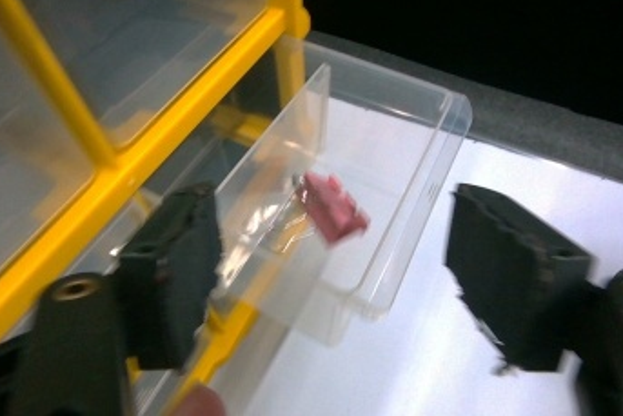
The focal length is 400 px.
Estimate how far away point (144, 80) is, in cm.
14.6
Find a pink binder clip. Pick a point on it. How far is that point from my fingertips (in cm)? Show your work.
Where the fingertips would meet: at (331, 224), depth ~ 11.4 cm
Pink binder clip: at (338, 220), depth ~ 22.8 cm
Ahead = object depth - fingertip depth = 22.8 - 11.4 = 11.4 cm
Right of the fingertips ~ 1.4 cm
Down from the fingertips ~ 0.5 cm
Straight-line distance = sqrt(ahead**2 + right**2 + down**2) = sqrt(11.4**2 + 1.4**2 + 0.5**2) = 11.5 cm
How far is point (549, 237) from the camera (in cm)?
7.5
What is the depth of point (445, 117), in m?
0.180
